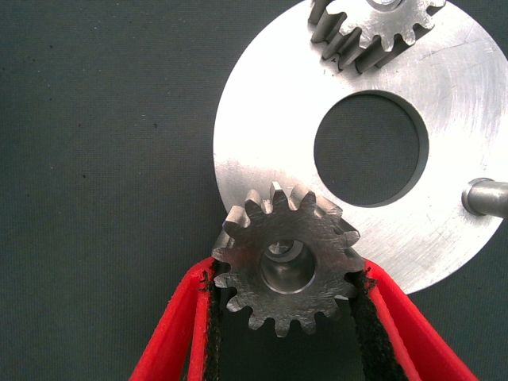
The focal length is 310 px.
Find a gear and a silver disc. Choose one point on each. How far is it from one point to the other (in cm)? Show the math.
Gear: pixel (290, 257), depth ~ 9.6 cm
Silver disc: pixel (448, 81), depth ~ 12.8 cm
Gap in the image plane ~ 9.8 cm
Depth gap = 12.8 - 9.6 = 3.2 cm
Total distance = sqrt(gap in the image plane**2 + depth gap**2) = sqrt(9.8**2 + 3.2**2) = 10.3 cm
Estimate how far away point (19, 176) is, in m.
0.136
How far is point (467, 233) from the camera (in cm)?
13.5
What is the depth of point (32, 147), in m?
0.135
